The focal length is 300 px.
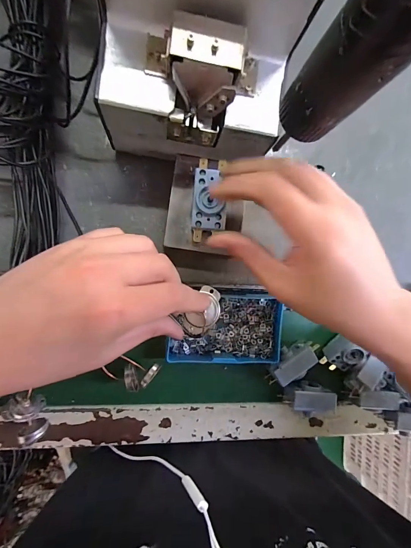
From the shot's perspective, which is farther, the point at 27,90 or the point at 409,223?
the point at 409,223

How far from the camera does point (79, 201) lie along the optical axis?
266 mm

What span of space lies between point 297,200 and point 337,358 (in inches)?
8.53

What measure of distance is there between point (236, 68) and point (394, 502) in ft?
3.776

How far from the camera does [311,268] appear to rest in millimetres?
173

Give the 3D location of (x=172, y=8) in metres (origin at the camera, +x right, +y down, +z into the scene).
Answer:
(-0.020, -0.164, 0.184)

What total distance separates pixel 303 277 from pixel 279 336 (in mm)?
141

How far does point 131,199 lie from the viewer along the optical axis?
0.902 feet

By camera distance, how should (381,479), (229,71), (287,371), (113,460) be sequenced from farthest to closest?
(381,479) > (287,371) > (113,460) > (229,71)

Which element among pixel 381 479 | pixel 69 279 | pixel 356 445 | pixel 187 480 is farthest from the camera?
pixel 356 445

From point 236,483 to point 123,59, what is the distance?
34.8cm

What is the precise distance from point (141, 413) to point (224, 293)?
148 millimetres

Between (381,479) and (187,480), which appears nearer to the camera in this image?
(187,480)

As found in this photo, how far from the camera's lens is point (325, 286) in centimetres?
17.6

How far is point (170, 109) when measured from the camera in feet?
0.662

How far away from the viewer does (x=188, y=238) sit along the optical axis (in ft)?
0.833

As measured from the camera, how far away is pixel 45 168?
247mm

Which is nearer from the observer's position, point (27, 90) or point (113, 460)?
point (27, 90)

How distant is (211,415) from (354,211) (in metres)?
0.246

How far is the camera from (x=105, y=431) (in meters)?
0.302

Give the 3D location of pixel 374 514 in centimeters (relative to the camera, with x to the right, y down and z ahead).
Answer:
(14.6, 20.9, 25.8)

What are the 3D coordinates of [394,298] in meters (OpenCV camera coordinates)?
(0.118, 0.016, 0.187)

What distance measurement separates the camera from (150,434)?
30.6cm
